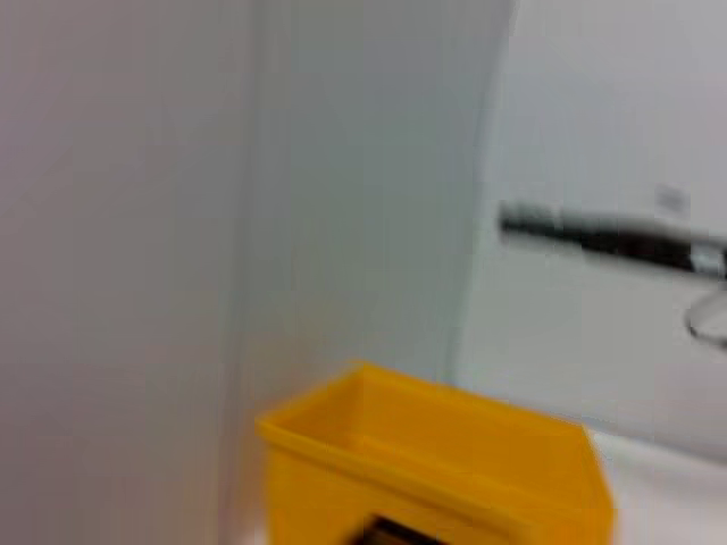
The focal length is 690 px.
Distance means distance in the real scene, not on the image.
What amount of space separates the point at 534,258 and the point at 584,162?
0.126 metres

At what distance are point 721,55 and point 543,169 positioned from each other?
20.2cm

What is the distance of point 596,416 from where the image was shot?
826mm

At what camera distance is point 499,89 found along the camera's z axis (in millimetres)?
786

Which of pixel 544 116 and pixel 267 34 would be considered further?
pixel 544 116

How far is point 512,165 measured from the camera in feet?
2.606

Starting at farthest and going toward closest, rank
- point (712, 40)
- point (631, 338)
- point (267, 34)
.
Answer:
point (631, 338), point (712, 40), point (267, 34)

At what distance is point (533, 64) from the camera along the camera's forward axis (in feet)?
2.515

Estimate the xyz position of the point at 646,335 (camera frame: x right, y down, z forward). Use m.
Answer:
(0.326, 0.067, 0.782)

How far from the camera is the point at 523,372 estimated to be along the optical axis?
0.855 m

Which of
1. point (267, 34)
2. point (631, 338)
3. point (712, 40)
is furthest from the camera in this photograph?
point (631, 338)

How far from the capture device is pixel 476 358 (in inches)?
34.86

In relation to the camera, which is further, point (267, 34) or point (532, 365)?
point (532, 365)

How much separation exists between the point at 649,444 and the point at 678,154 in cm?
33.2

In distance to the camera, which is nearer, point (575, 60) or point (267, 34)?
point (267, 34)

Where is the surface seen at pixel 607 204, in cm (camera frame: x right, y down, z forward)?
(27.4, -7.7, 75.9)

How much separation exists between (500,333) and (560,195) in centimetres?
18.6

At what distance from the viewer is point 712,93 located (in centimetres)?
70.4

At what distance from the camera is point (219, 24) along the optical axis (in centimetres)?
41.0

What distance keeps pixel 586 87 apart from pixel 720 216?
192 millimetres

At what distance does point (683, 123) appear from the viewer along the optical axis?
0.719m

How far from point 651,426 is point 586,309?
0.497 ft

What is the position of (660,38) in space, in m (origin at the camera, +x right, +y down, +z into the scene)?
(0.313, -0.245, 0.717)
